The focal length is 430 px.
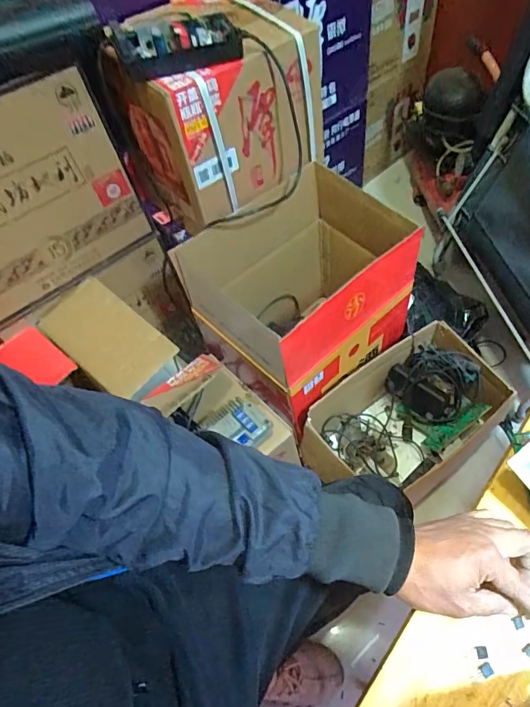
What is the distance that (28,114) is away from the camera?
77.9 cm

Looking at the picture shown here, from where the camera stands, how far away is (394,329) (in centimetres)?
101.6

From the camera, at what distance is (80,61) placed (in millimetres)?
769

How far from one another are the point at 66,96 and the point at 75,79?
2.8 centimetres

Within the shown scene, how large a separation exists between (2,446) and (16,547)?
0.064 metres

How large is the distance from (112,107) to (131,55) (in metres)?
0.097

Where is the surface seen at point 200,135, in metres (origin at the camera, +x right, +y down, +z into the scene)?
(-0.081, -0.326, 0.790)

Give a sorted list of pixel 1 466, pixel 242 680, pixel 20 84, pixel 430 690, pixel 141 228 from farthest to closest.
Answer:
pixel 141 228 → pixel 20 84 → pixel 242 680 → pixel 430 690 → pixel 1 466

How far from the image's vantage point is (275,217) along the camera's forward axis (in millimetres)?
972

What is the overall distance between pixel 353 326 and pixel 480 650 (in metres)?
0.616

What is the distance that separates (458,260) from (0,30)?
940mm

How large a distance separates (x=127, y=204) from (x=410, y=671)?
920 mm

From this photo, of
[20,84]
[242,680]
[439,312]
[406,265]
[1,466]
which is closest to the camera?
[1,466]

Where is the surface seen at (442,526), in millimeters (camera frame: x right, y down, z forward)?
(158, 155, 336)

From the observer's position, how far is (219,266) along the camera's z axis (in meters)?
0.922

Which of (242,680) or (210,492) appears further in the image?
(242,680)

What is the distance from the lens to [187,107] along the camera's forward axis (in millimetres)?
751

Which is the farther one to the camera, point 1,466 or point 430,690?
point 430,690

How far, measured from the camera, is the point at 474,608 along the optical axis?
0.293m

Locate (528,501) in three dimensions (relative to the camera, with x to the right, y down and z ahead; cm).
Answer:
(26.8, 15.1, 37.3)

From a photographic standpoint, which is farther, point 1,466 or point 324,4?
point 324,4

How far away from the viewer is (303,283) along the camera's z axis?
3.893 ft

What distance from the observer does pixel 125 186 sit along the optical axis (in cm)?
94.4
